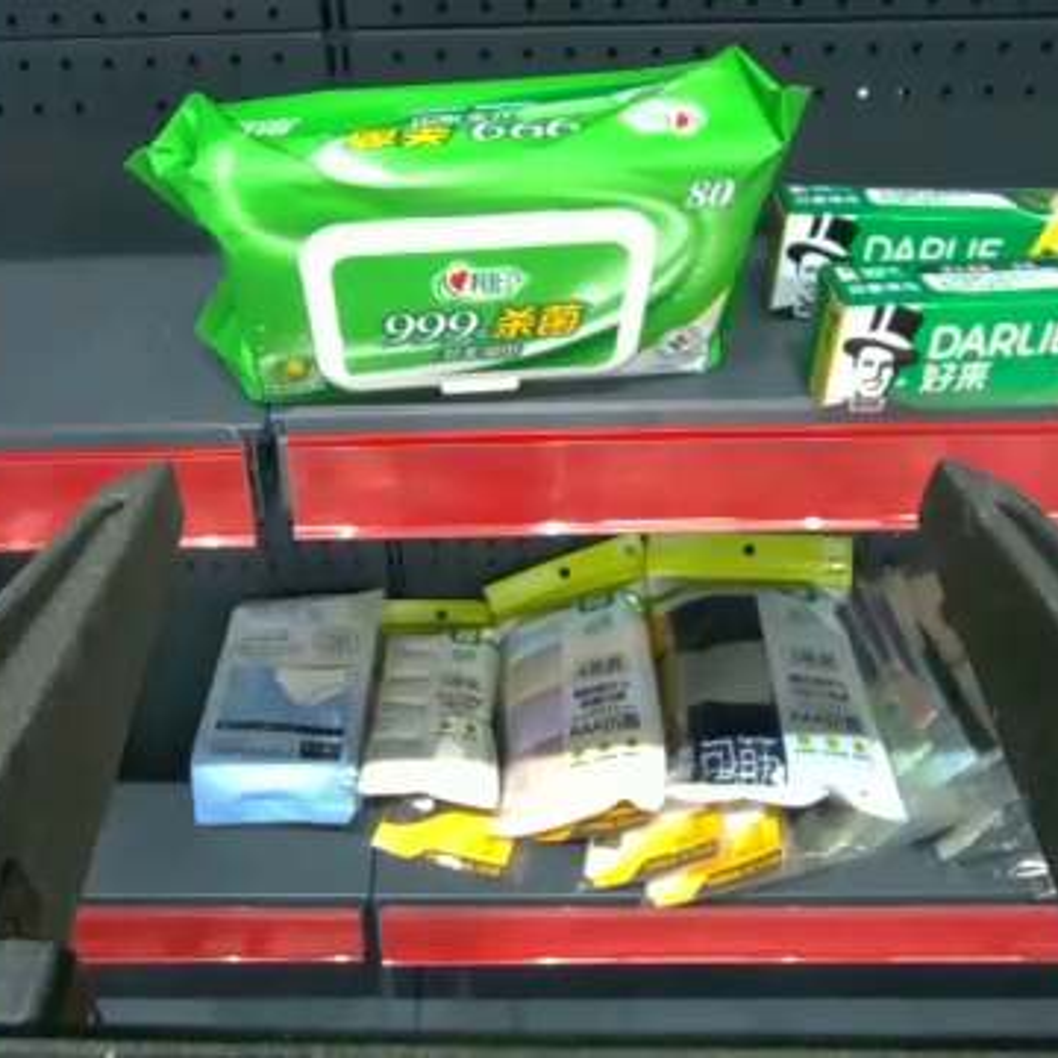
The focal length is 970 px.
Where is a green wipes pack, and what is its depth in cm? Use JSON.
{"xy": [480, 233], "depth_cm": 29.4}
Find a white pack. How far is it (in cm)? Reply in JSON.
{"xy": [433, 703], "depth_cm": 71.6}
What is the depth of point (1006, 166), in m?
0.510
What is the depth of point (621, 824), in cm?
64.4
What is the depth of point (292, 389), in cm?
35.1
